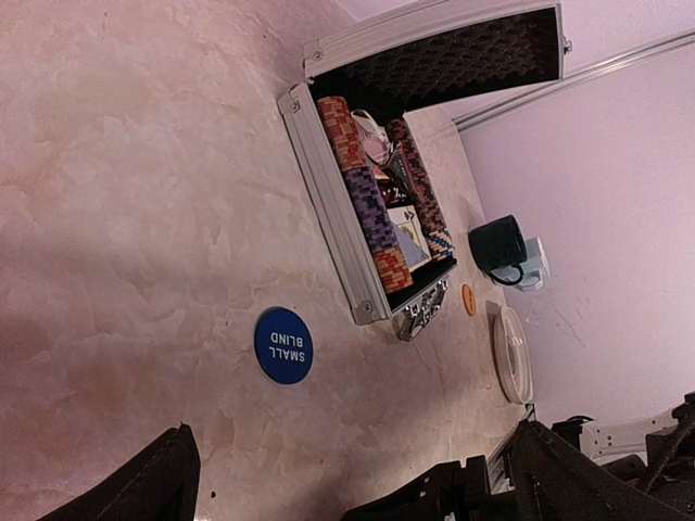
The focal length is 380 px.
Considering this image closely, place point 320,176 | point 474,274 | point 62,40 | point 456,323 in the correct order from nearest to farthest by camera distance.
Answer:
point 62,40, point 320,176, point 456,323, point 474,274

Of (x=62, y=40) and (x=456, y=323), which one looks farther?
(x=456, y=323)

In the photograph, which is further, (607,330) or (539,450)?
(607,330)

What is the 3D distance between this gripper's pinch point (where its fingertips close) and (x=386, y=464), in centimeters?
22.7

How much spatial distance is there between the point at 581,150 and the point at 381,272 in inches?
29.89

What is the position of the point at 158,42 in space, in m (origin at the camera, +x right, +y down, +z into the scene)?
(-0.132, -0.151, 0.213)

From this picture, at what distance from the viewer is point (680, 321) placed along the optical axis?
0.60 meters

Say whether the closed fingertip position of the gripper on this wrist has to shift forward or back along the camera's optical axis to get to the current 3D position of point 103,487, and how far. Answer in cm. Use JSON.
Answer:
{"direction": "back", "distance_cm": 3.5}

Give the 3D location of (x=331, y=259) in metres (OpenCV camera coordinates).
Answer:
(-0.013, -0.001, 0.308)

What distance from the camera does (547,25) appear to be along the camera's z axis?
224 millimetres

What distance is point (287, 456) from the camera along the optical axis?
211 millimetres

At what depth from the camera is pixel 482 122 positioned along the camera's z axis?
0.93 meters

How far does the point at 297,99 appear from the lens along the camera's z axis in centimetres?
29.7

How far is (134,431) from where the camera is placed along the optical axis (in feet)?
0.47

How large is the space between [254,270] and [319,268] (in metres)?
0.07

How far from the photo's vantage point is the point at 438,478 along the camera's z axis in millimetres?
219

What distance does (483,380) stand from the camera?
0.53m

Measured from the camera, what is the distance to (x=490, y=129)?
0.92m

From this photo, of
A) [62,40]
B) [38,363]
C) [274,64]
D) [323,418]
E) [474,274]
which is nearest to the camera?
[38,363]

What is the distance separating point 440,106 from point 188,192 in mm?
765

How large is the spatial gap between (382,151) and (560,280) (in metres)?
0.62

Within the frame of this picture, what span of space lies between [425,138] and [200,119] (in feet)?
1.58

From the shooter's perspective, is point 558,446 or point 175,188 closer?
point 558,446

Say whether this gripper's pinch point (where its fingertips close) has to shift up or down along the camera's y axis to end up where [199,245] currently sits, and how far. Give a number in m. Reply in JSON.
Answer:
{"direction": "up", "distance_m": 0.059}

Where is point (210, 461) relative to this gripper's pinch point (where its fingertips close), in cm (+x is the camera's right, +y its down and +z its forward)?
(-7.2, 5.2, 7.6)

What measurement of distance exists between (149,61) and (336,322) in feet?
0.76

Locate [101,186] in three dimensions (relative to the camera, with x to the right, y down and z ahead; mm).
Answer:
(-125, -38, 165)
